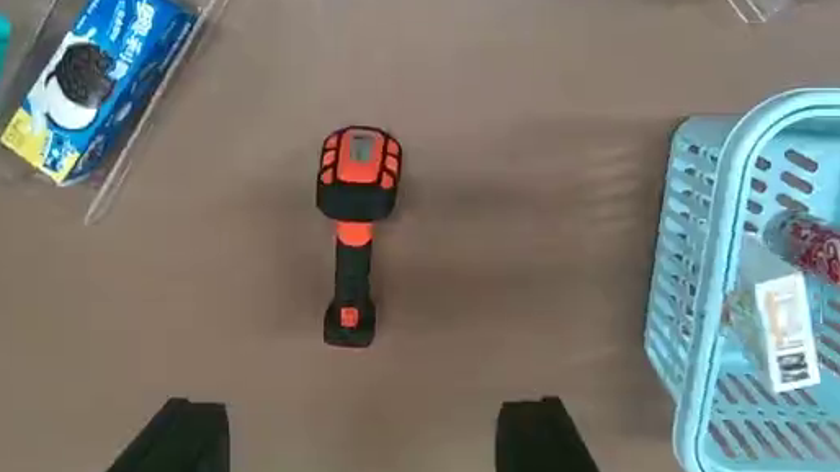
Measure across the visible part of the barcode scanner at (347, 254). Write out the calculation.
Physical span ~ 20.0 cm
Opposite edges: (335, 345), (366, 127)
Span in the image = sqrt((366 - 335)**2 + (345 - 127)**2) = 220 px
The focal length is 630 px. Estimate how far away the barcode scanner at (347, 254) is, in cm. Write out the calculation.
Distance = focal length * physical span / span in the image = 630 * 20.0 / 220 = 57.3 cm
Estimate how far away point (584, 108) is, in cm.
59.3
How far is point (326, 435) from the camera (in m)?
0.675
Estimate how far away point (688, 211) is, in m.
0.541
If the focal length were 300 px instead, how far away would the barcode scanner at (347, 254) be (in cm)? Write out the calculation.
Distance = focal length * physical span / span in the image = 300 * 20.0 / 220 = 27.3 cm
